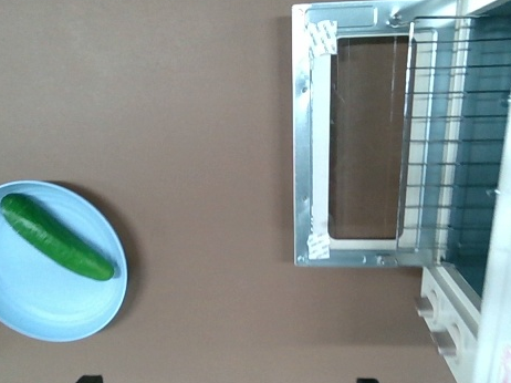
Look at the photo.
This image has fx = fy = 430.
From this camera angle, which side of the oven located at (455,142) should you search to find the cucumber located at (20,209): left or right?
left
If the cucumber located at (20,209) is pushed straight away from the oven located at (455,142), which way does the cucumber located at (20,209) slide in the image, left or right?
left
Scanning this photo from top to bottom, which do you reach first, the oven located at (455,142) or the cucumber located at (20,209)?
the oven
